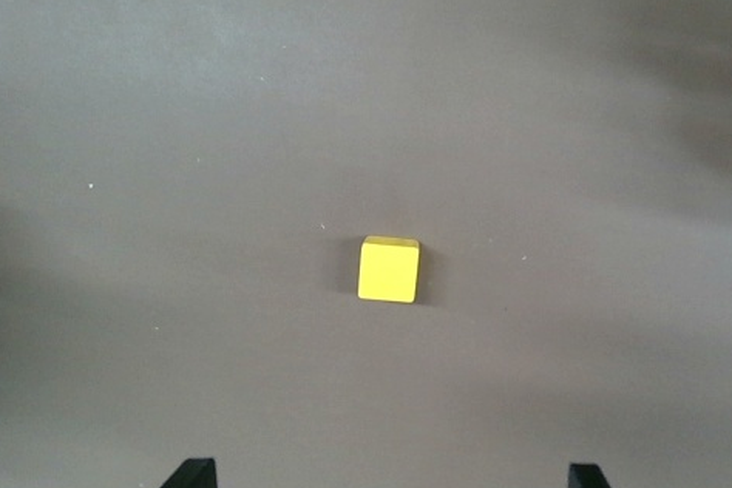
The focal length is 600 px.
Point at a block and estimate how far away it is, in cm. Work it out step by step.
Position in the image: (388, 271)
Opposite edges: (387, 302), (392, 237)
Span in the image = √((392 - 387)² + (302 - 237)²) = 65 px
Physical span ≈ 5.8 cm
Distance = focal length · physical span / span in the image = 600 · 5.8 / 65 = 53.5 cm
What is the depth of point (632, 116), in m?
0.547
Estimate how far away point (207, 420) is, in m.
0.602
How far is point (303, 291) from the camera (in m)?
0.577
